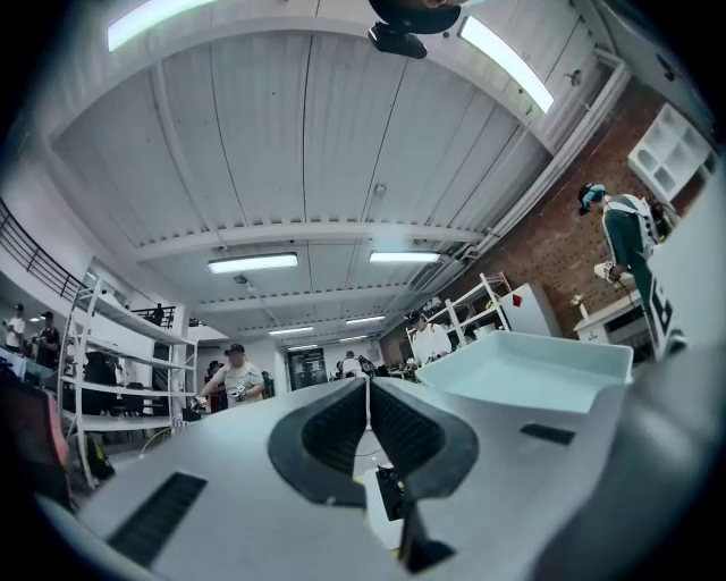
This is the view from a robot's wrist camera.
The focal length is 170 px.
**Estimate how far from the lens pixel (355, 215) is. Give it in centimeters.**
Around 221.4 cm

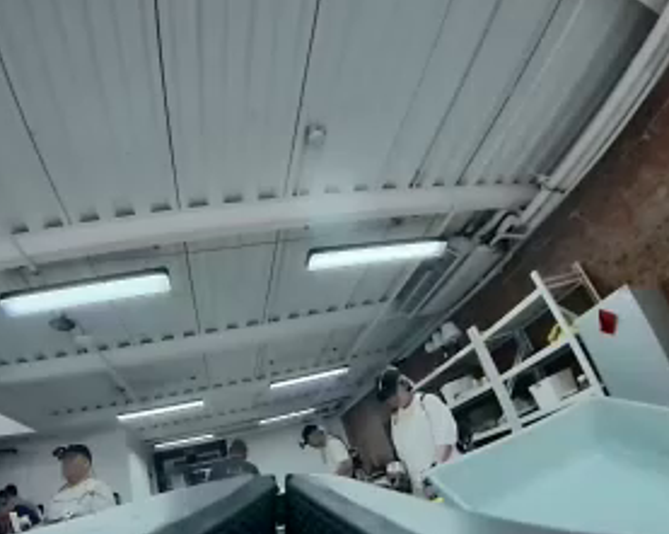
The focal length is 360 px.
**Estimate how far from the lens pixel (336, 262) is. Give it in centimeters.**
Around 289.3 cm

